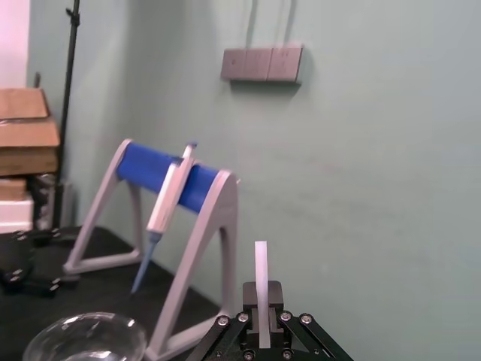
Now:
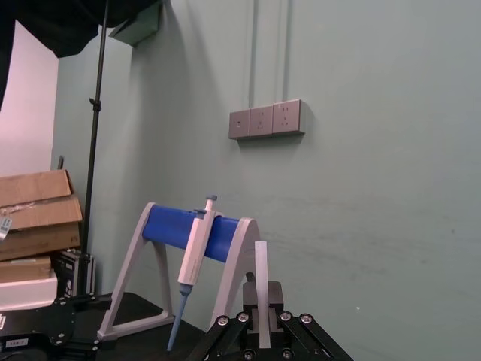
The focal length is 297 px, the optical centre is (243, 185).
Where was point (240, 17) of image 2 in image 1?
out of view
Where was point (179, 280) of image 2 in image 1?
[150, 226]
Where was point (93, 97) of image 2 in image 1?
[71, 8]
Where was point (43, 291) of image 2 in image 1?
[17, 213]
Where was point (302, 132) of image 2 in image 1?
[299, 83]
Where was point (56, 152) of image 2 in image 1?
[32, 67]
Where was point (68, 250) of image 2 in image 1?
[44, 175]
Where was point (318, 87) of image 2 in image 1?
[324, 34]
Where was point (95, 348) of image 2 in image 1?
[53, 287]
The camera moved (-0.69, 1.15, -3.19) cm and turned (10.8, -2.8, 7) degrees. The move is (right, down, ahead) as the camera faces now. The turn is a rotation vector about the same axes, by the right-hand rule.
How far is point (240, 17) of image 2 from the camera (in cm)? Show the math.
Match in image 1: out of view, so can't triangulate
Estimated depth ≈ 100.4 cm
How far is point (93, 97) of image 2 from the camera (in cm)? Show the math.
Match in image 1: (71, 8)
Lens distortion: small
With the camera's turn undone = (71, 8) rotated by (-10.8, 2.8, -7) degrees = (88, 99)
Shift in x = 88 - 93 = -5 px, too small to triangulate
Estimated depth ≈ 188.0 cm
